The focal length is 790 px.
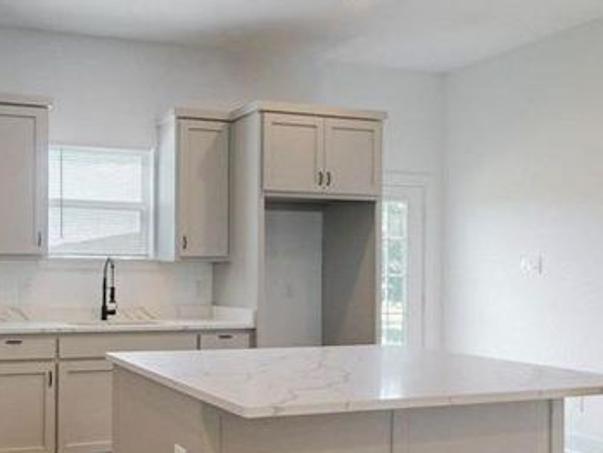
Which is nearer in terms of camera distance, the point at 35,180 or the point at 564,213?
the point at 35,180

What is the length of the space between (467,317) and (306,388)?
15.1ft

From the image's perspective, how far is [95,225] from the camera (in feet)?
18.0

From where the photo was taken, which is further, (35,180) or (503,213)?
(503,213)

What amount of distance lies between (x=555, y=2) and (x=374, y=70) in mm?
1806

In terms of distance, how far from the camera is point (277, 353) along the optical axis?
325cm

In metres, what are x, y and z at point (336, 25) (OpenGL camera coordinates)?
(0.21, 1.37, -5.56)

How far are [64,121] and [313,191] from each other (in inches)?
70.4

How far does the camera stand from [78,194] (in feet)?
17.9

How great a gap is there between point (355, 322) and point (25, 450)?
7.95 ft

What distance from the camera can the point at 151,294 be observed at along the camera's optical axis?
559 centimetres

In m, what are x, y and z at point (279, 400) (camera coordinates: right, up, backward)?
(-0.07, -0.48, -2.13)

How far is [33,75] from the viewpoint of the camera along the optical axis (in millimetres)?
5318

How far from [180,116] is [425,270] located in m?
2.74

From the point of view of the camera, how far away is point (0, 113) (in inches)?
190

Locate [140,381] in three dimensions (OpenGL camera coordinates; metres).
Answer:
(-0.61, -0.59, -2.91)

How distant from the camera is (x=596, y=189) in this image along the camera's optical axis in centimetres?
566

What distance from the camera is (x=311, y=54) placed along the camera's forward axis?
6.30 meters

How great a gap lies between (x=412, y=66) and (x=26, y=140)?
339 centimetres

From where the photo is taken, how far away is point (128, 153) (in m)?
5.64
